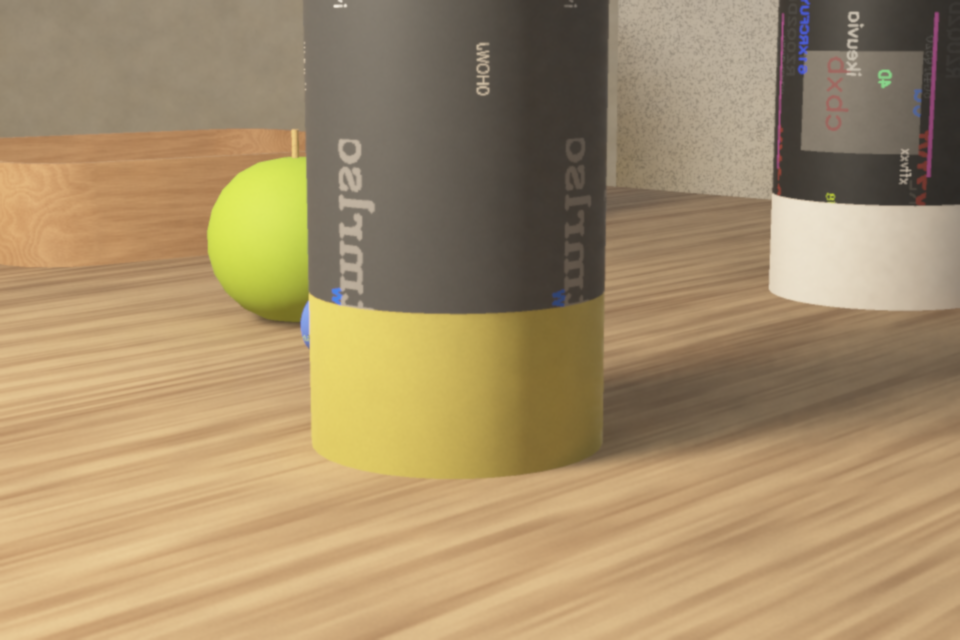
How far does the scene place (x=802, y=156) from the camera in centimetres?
61.6

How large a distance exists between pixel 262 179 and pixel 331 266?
18.3 centimetres

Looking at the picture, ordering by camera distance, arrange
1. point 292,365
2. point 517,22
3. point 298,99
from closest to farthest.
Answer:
point 517,22 < point 292,365 < point 298,99

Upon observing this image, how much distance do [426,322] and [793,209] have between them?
0.950ft

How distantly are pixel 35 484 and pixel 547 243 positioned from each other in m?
0.134

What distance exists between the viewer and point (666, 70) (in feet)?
4.312

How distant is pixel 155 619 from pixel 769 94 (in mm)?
1030

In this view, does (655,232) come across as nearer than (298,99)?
Yes

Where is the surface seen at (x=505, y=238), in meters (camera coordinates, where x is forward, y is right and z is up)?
(0.370, 0.006, 0.019)

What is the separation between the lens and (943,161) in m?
0.597

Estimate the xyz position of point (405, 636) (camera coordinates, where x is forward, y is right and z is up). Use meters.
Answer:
(0.280, -0.013, -0.056)

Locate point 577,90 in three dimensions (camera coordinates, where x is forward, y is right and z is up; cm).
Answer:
(37.5, 2.3, 5.4)

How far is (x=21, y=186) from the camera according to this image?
0.711m

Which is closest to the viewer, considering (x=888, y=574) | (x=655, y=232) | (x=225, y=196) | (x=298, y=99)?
(x=888, y=574)

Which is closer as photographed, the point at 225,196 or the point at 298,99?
the point at 225,196

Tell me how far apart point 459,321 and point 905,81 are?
0.287 m

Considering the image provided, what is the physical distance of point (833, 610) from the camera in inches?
11.53

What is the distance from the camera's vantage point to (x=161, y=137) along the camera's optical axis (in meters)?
0.932

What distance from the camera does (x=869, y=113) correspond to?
0.595 metres

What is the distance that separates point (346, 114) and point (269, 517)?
0.096 metres

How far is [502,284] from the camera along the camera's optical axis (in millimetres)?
371

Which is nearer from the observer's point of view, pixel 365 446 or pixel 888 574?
pixel 888 574

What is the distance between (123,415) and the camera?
1.446ft
